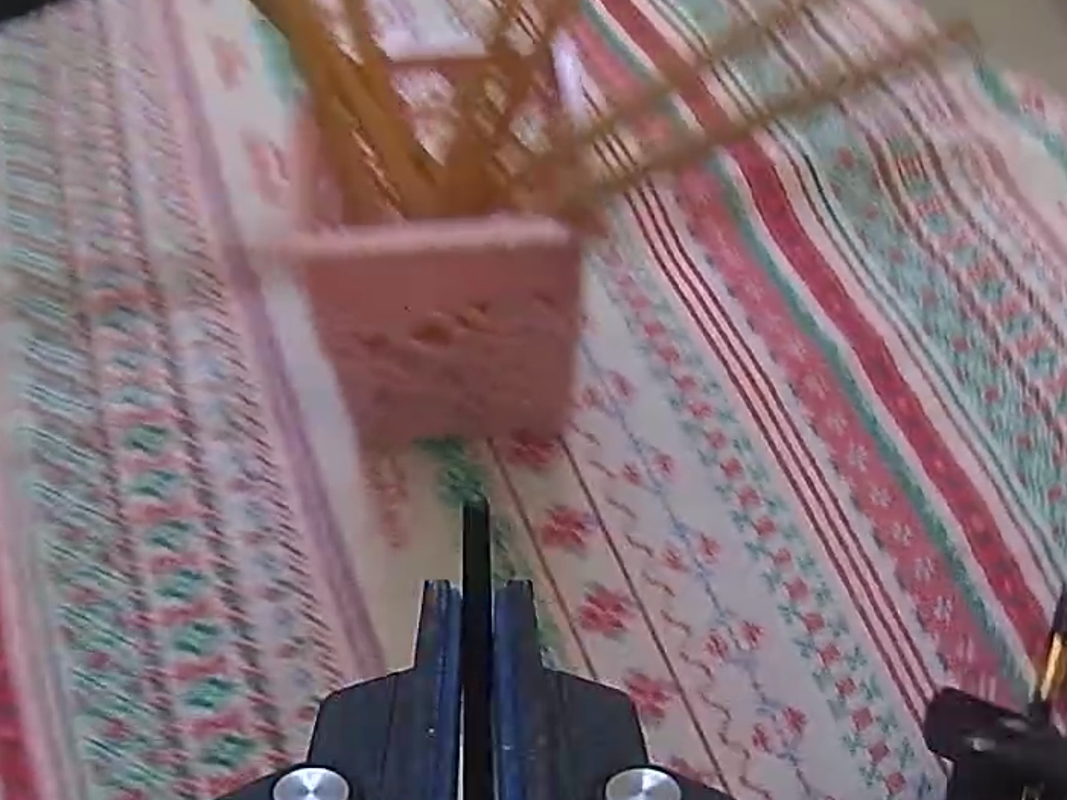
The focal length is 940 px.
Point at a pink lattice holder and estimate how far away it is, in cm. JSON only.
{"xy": [446, 324], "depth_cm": 24.8}
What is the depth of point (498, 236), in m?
0.215
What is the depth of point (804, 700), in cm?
25.5
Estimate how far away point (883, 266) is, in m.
0.337
